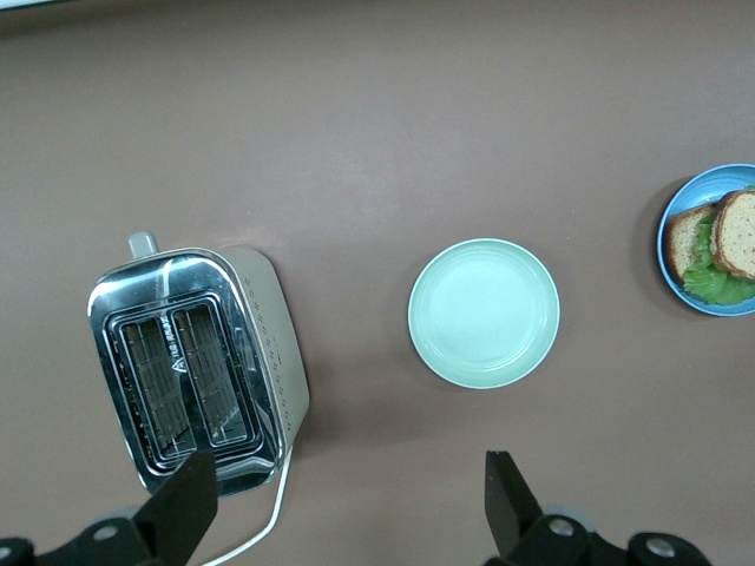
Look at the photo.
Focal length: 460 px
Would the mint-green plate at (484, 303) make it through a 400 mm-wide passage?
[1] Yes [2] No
1

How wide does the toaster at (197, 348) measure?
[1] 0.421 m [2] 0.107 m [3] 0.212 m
3

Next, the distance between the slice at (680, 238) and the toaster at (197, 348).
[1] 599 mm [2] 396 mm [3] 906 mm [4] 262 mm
1

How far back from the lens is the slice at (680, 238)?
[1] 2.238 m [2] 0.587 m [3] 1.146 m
2

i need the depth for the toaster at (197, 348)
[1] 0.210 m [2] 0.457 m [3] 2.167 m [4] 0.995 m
2

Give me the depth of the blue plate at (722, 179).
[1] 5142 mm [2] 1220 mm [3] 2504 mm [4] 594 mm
4

